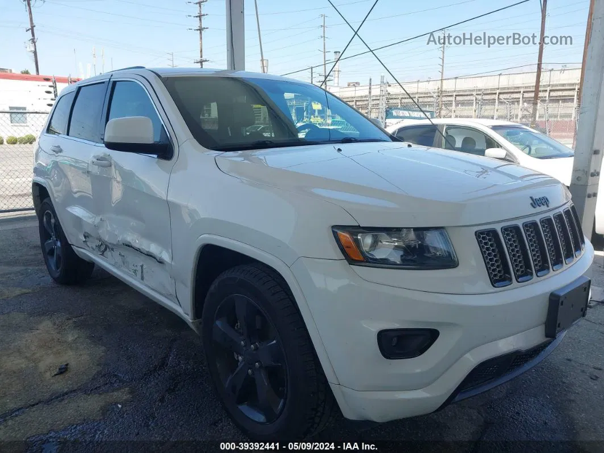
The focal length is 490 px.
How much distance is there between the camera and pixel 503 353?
1.86 meters

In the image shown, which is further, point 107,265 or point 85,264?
point 85,264

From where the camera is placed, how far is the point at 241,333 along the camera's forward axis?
89.8 inches

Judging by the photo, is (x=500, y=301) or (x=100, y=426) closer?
(x=500, y=301)

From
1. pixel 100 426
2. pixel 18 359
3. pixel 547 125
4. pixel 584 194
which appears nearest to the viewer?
pixel 100 426

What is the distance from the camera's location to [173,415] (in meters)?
2.59

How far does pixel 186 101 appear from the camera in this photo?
291 cm

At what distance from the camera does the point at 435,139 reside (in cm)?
721

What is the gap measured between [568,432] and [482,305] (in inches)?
47.3

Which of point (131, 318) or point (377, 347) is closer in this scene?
point (377, 347)

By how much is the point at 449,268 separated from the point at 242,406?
1215mm

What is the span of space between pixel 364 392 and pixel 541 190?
1238 millimetres

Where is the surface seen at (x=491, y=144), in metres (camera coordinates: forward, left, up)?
(7.03, -2.69, 1.17)

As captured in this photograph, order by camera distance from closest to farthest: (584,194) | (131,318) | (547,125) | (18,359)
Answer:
(18,359), (131,318), (584,194), (547,125)

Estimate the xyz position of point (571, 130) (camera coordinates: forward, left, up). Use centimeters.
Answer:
(2225, -1212, 433)

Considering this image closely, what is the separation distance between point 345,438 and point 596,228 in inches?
190

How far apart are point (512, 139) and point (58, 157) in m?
5.87

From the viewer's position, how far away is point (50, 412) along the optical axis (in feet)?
8.58

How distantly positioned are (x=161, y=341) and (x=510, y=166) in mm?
2531

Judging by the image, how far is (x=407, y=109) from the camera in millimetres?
15469

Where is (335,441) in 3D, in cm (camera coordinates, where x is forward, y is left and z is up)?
(240, -16, -105)

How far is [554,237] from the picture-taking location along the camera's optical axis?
7.22 feet

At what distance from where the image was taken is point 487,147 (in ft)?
23.2
